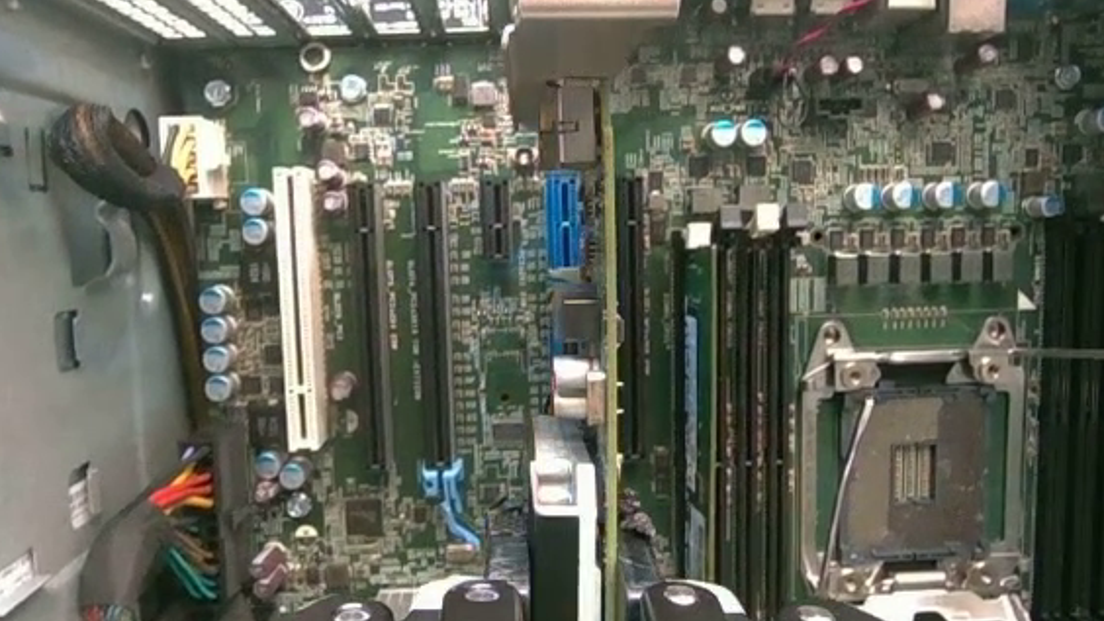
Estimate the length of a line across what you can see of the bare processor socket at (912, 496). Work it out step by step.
Real size ≈ 8.2 cm
Edge pixels: (911, 348), (914, 593)
Size in the image = √((914 − 911)² + (593 − 348)²) = 245 px
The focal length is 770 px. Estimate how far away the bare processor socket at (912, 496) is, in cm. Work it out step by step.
Depth = focal length × real size ÷ size in the image = 770 × 8.2 ÷ 245 = 25.8 cm
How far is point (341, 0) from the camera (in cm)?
19.8
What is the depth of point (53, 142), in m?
0.18
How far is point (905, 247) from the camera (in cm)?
24.9
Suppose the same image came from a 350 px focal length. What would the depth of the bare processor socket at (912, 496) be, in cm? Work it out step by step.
Depth = focal length × real size ÷ size in the image = 350 × 8.2 ÷ 245 = 11.7 cm
